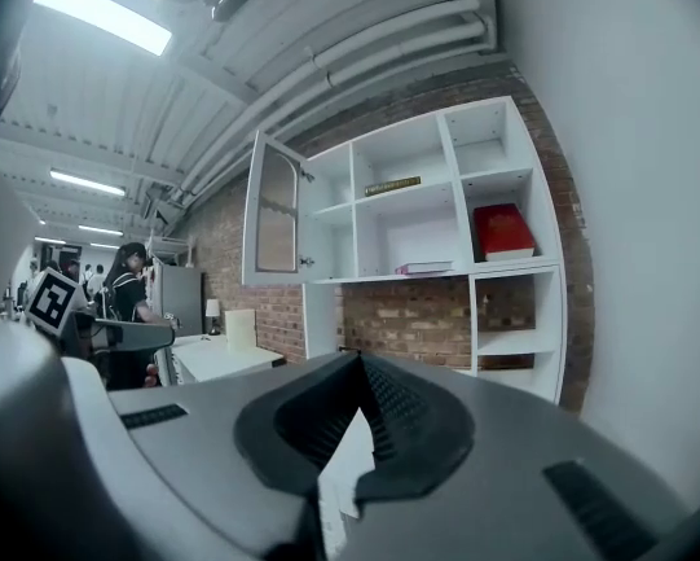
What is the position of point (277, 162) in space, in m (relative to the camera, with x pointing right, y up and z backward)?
(-0.335, 0.521, -0.768)

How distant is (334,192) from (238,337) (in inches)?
53.14

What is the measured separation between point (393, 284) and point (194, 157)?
2934 millimetres

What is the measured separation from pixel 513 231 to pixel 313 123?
1.628m

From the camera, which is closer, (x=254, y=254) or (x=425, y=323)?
(x=254, y=254)

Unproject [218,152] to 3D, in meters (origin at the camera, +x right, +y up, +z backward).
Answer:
(-1.370, 1.253, -1.550)

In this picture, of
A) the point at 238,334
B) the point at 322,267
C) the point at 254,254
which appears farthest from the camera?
the point at 238,334

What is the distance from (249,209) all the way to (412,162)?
2.626 ft

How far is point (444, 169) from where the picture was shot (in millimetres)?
785

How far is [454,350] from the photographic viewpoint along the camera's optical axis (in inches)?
33.51

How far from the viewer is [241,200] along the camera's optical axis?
5.993 feet

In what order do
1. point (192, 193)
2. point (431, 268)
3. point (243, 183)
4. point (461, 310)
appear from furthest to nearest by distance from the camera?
point (192, 193) > point (243, 183) > point (461, 310) > point (431, 268)

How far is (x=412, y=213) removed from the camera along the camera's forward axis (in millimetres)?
878

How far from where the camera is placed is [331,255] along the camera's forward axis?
108.3cm

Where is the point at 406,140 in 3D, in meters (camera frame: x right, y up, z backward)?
(0.259, 0.645, -0.751)

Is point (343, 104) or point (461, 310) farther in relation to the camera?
point (343, 104)

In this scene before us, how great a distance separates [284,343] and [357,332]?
0.663 m

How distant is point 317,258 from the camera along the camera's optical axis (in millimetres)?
980

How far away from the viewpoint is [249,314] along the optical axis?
62.79 inches

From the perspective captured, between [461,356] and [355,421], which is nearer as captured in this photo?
[355,421]

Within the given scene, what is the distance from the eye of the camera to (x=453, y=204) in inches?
30.07

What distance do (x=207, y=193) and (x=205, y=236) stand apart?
63.2 centimetres

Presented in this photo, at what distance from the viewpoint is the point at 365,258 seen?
0.825 meters
